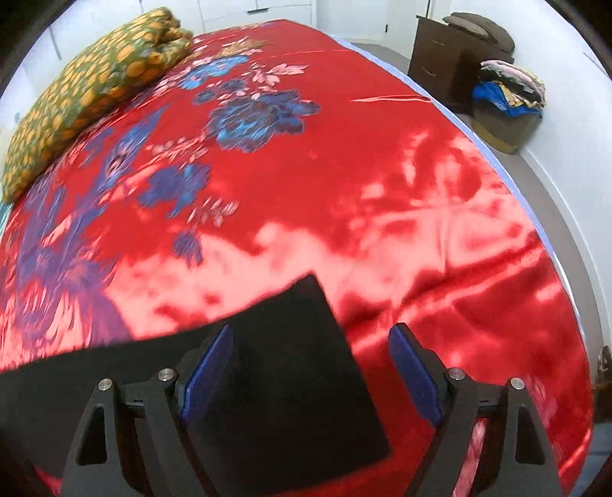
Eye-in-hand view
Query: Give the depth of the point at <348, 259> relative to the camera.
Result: 15.9 centimeters
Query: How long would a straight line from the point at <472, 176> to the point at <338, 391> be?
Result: 23.5 centimeters
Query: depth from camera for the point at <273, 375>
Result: 13.2 centimeters
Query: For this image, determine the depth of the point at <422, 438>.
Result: 10.7 centimeters
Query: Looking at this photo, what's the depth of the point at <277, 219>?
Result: 17.5 centimeters
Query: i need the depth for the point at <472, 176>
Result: 19.0 centimeters
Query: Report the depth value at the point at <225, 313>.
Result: 14.9 centimeters
